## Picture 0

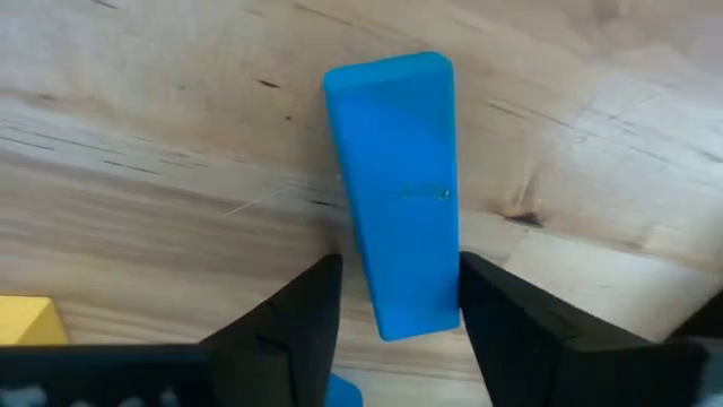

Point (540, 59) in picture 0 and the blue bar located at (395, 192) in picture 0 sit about 4.0 centimetres from each other.
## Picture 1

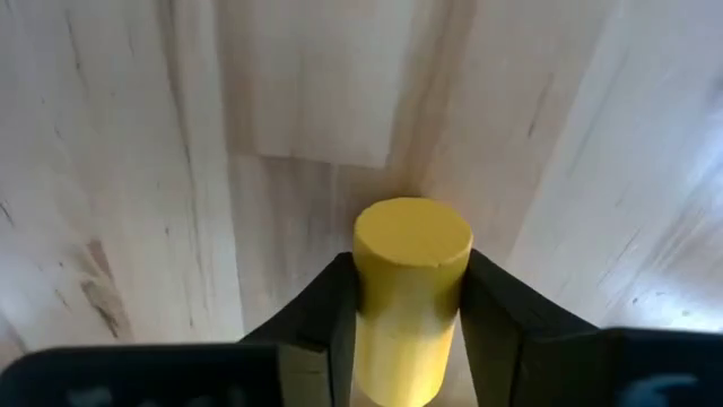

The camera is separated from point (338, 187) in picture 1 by 10.5 centimetres.
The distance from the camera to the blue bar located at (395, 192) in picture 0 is 7.8 centimetres.
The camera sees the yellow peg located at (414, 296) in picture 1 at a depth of 8.4 centimetres.
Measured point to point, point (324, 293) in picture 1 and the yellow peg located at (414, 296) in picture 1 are 2.1 centimetres apart.
